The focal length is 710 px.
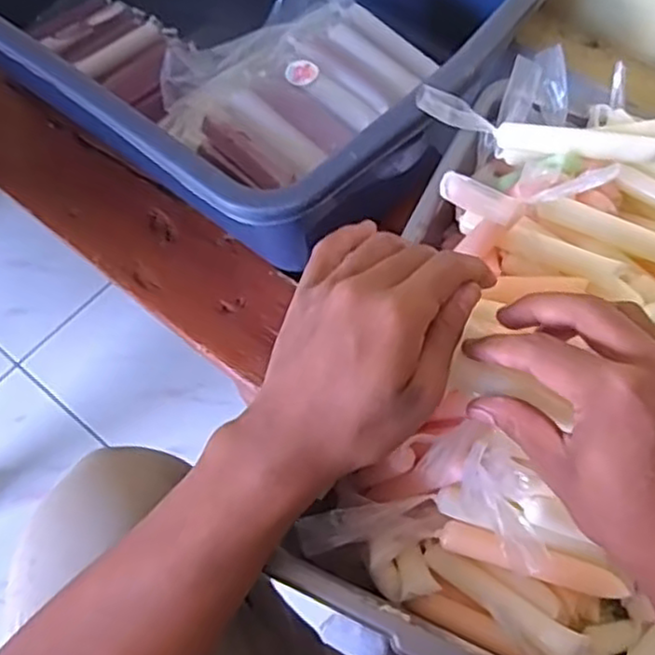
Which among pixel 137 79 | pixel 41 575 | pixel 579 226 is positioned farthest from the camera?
pixel 137 79

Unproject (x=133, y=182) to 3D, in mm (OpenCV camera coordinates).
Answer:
(-173, -130, 675)

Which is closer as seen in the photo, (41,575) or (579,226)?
(41,575)

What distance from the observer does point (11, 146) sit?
0.737m

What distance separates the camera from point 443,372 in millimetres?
348

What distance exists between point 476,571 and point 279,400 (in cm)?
15.9

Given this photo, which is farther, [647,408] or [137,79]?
[137,79]

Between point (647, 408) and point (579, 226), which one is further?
point (579, 226)

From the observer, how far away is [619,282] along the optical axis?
16.44 inches

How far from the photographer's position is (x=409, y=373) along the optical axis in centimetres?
33.4

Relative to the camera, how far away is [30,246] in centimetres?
100.8

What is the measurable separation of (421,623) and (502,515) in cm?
6.9

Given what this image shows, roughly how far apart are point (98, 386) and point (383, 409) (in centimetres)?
66.5

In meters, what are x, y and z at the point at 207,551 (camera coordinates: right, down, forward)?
(-0.054, 0.103, 0.327)

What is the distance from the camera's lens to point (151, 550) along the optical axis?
333mm

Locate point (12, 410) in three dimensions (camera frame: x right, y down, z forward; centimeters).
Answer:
(-37.5, 10.3, 89.6)

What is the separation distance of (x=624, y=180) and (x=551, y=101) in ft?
0.269

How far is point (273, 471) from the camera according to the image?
1.083 ft

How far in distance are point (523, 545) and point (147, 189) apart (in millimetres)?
471

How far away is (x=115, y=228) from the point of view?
0.655m

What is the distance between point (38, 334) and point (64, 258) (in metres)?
0.110

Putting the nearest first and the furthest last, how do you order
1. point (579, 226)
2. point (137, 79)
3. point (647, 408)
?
point (647, 408) → point (579, 226) → point (137, 79)

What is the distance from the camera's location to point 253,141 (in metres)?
0.530
